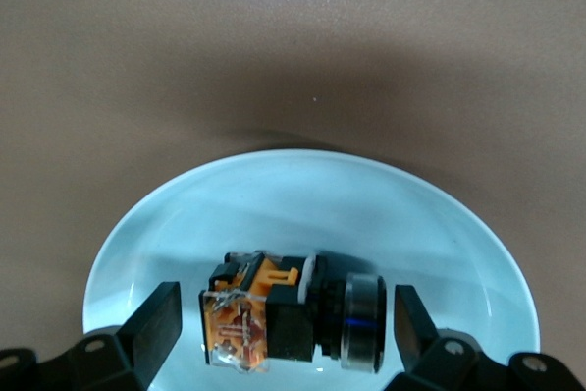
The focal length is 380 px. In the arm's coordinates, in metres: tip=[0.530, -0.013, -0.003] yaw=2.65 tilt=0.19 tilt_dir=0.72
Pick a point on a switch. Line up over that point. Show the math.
Switch: pixel (290, 310)
Where the gripper would land: (291, 295)
Gap right in the image ≈ 0.003 m
Gap up in the image ≈ 0.015 m (measured parallel to the ground, though from here the point appears below the landing spot)
Image right, in the arm's axes = (cos(yaw), sin(yaw)) = (cos(2.65), sin(2.65)) = (-0.882, 0.472)
Image up, in the arm's axes = (-sin(yaw), cos(yaw)) = (-0.472, -0.882)
Move = gap right × image right + gap up × image up = 0.003 × (-0.882, 0.472) + 0.015 × (-0.472, -0.882) = (-0.010, -0.012) m
Target = tip + move = (0.530, -0.013) + (-0.010, -0.012) = (0.520, -0.025) m
Length of the move = √((-0.010)² + (-0.012)²) = 0.016 m
Lined up to begin with (within 0.02 m)? 0.016 < 0.02, so yes
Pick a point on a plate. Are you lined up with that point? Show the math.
Plate: pixel (293, 204)
Where the gripper would land: (291, 295)
Gap right in the image ≈ 0.003 m
Gap up in the image ≈ 0.045 m
Image right, in the arm's axes = (cos(yaw), sin(yaw)) = (cos(2.65), sin(2.65)) = (-0.882, 0.472)
Image up, in the arm's axes = (-sin(yaw), cos(yaw)) = (-0.472, -0.882)
Move = gap right × image right + gap up × image up = 0.003 × (-0.882, 0.472) + 0.045 × (-0.472, -0.882) = (-0.024, -0.038) m
Target = tip + move = (0.530, -0.013) + (-0.024, -0.038) = (0.506, -0.051) m
Length of the move = √((-0.024)² + (-0.038)²) = 0.045 m
Lined up (within 0.02 m)? 0.045 ≥ 0.02, so no
